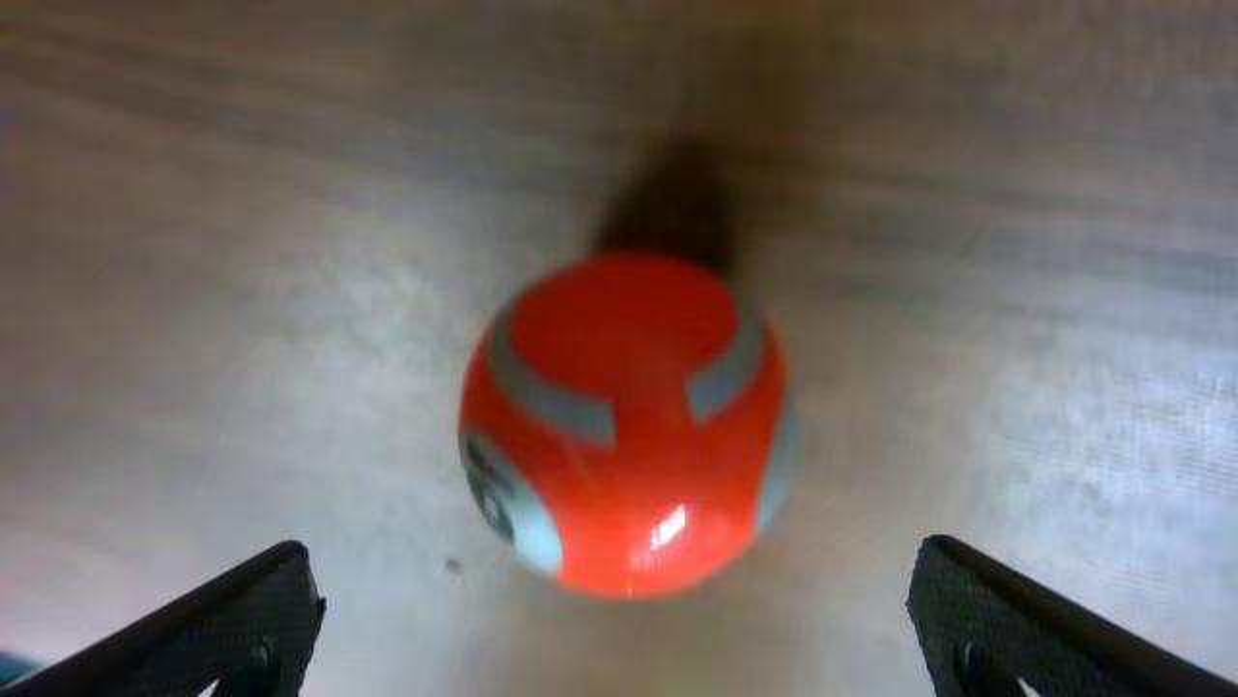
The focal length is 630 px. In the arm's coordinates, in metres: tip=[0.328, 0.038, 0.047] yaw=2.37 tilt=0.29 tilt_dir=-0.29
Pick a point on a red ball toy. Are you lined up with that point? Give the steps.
Red ball toy: pixel (629, 419)
Spot straight below the gripper: (613, 572)
Gap right in the image ≈ 0.000 m
Gap up in the image ≈ 0.025 m
Image right, in the arm's axes = (cos(yaw), sin(yaw)) = (cos(2.37), sin(2.37)) = (-0.717, 0.697)
Image up, in the arm's axes = (-sin(yaw), cos(yaw)) = (-0.697, -0.717)
Move = gap right × image right + gap up × image up = 0.000 × (-0.717, 0.697) + 0.025 × (-0.697, -0.717) = (-0.017, -0.018) m
New position = tip + move = (0.328, 0.038) + (-0.017, -0.018) = (0.311, 0.020) m
Length of the move = √((-0.017)² + (-0.018)²) = 0.025 m
Lined up (within 0.02 m)? 0.025 ≥ 0.02, so no
